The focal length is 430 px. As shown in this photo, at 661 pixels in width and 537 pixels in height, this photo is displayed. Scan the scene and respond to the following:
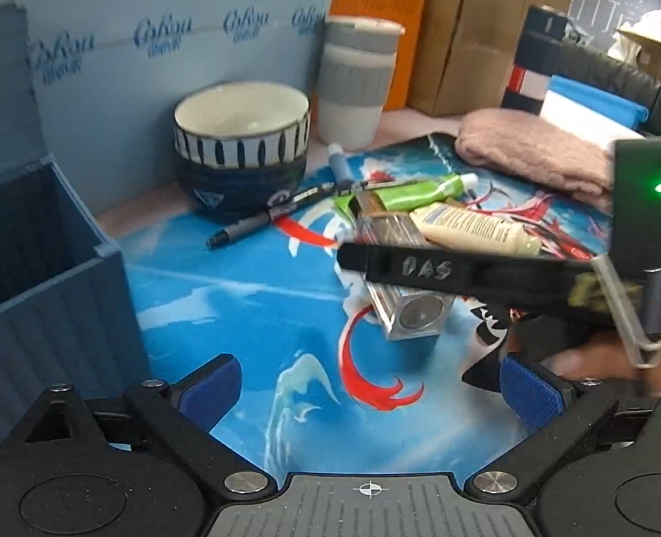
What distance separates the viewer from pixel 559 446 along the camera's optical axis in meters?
0.065

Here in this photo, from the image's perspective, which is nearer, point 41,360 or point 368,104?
point 41,360

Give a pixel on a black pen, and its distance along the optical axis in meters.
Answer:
[269, 213], 0.325 meters

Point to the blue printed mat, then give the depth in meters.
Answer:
(235,295), 0.266 meters

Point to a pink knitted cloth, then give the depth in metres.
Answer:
[537,158], 0.445 metres

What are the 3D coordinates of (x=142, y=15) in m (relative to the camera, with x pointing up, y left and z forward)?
(0.181, 0.142, 0.247)

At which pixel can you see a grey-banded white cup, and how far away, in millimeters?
[357, 82], 403 millimeters

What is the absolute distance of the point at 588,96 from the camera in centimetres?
104.4

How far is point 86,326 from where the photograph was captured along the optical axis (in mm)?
151

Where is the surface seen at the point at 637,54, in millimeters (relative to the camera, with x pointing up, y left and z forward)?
(996, -1397, 1398)

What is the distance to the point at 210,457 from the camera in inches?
2.69

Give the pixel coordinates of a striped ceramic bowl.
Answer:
(243,147)

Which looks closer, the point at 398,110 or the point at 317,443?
the point at 317,443

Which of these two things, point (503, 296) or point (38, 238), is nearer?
point (503, 296)

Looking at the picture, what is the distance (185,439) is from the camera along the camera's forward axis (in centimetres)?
7.4

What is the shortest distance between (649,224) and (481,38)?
1.811 feet

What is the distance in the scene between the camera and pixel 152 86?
0.291 m

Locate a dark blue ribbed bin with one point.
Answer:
(1,272)

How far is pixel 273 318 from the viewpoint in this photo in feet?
0.841

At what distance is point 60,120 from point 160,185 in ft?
0.402

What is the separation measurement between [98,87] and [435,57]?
47.6 centimetres

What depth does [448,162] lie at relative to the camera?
0.475 m

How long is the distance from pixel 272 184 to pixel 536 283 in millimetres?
208
